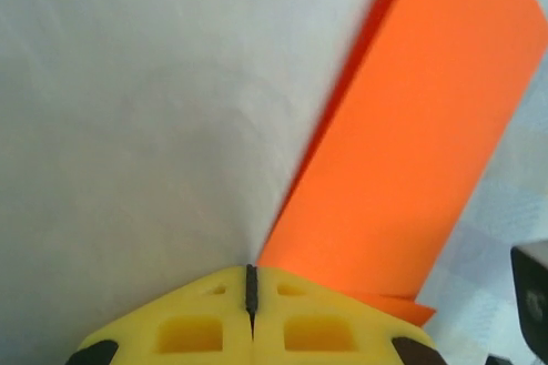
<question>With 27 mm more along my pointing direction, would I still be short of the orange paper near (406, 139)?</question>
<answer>Yes</answer>
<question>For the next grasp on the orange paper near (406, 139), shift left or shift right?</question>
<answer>The orange paper near (406, 139)? right.</answer>
